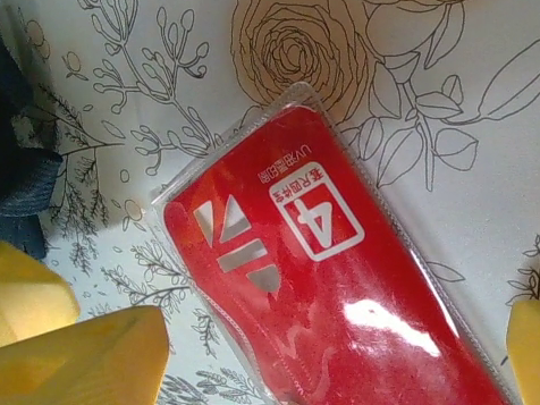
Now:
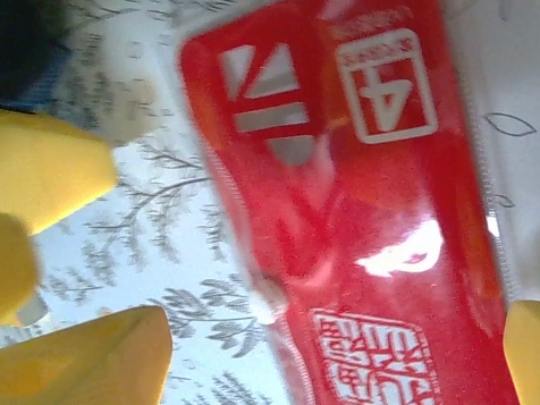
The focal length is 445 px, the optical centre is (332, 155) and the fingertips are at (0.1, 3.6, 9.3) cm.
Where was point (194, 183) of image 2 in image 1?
[182, 289]
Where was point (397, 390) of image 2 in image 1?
out of view
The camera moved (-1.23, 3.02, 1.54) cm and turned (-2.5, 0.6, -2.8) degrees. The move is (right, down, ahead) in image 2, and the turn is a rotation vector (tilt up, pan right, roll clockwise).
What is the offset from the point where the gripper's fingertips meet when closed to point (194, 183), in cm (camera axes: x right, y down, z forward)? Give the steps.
Same point in image 1: (182, 289)
Lens distortion: small
Corrected for the turn = (182, 289) rotated by (2.5, -0.6, 2.8) degrees = (173, 261)
Parallax in y = 261 − 183 = 78 px
Pixels from centre = 261 − 155 = 106 px
Depth = (focal length × move down − pixels from centre × move ahead) / parallax = (445 × 3.02 − 106 × 1.54) / 78 = (1343.9 − 163.24) / 78 = 1180.66 / 78 = 15.1 cm
Right of the camera = (x − centre x) × depth / focal length = (194 − 332) × 15.1 / 445 = -4.7 cm
Down from the camera = (y − centre y) × depth / focal length = (183 − 155) × 15.1 / 445 = 1.0 cm
From the fingertips = (right, down, depth) − fingertips = (-4.7, 1.0, 15.1) − (0.1, 3.6, 9.3) = (-4.8, -2.6, 5.8) cm
Is that point where the fingertips would close? no
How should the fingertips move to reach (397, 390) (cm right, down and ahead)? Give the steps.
Same point in image 1: out of view, so can't triangulate
Depth ≈ 12.5 cm
Right of the camera = (x − centre x) × depth / focal length = (397 − 332) × 12.5 / 445 = 1.8 cm
Down from the camera = (y − centre y) × depth / focal length = (390 − 155) × 12.5 / 445 = 6.6 cm
From the fingertips = (right, down, depth) − fingertips = (1.8, 6.6, 12.5) − (0.1, 3.6, 9.3) = (1.7, 3.0, 3.2) cm
Is that point where the fingertips would close? no
